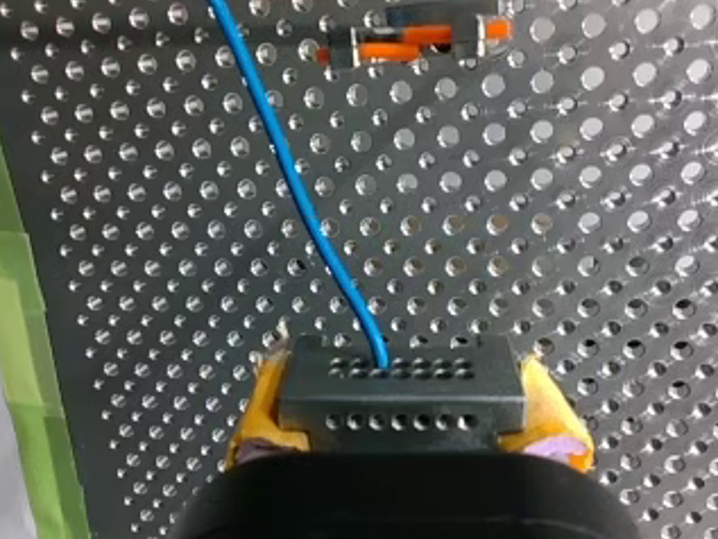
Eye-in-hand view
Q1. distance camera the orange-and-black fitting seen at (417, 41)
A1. 5.4 inches

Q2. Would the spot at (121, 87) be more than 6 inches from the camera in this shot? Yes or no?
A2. yes

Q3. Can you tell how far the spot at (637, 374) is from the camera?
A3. 12.2 inches

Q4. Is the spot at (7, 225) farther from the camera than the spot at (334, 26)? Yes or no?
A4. yes

